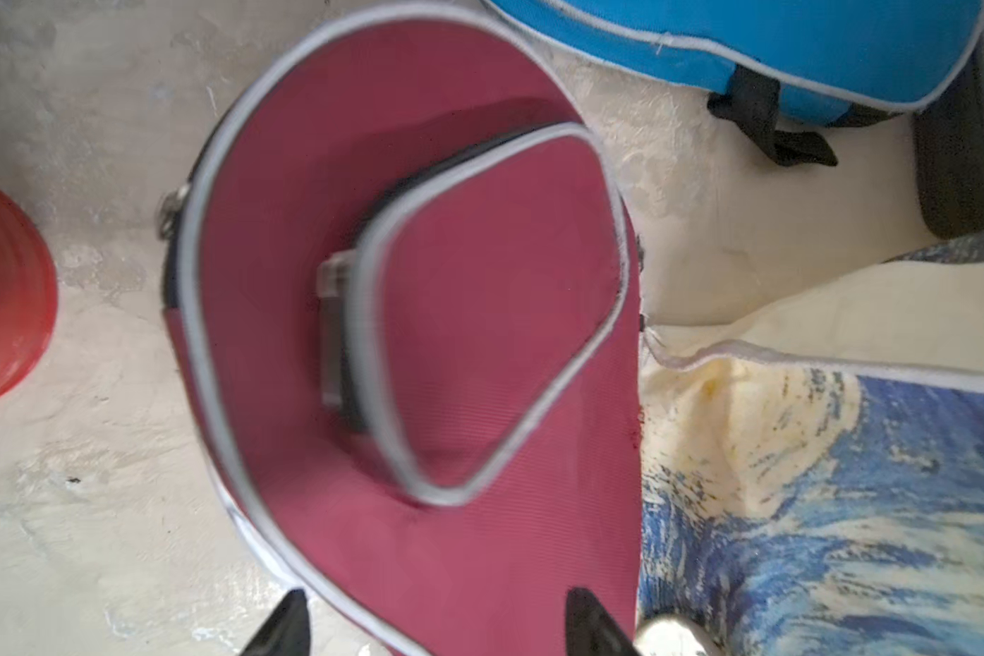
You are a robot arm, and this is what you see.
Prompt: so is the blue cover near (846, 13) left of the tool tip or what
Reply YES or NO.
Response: NO

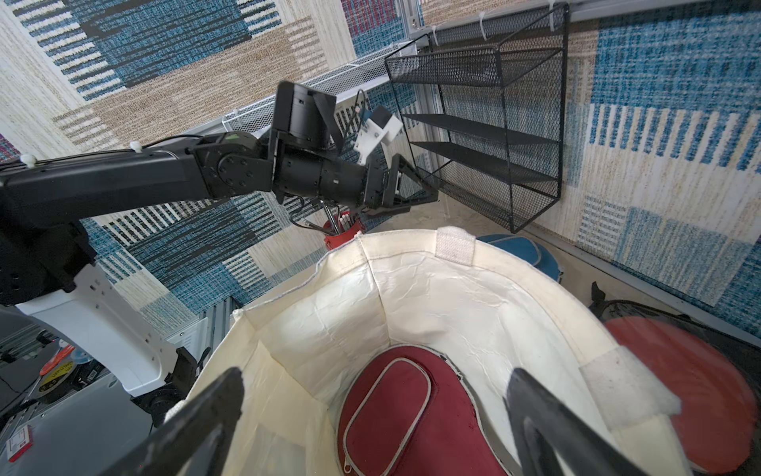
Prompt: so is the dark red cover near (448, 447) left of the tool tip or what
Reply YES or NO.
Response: NO

